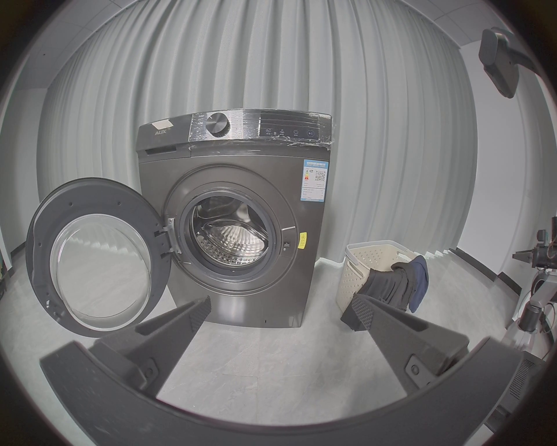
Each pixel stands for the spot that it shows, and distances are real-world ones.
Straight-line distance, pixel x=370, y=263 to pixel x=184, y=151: 101.6 cm.
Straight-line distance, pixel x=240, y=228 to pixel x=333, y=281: 71.1 cm.
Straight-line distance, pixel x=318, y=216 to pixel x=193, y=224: 44.4 cm.
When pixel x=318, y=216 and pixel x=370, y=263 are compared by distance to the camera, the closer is pixel x=318, y=216.
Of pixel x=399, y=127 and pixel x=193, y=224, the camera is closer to pixel x=193, y=224.
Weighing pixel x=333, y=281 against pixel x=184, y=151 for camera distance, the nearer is pixel x=184, y=151.
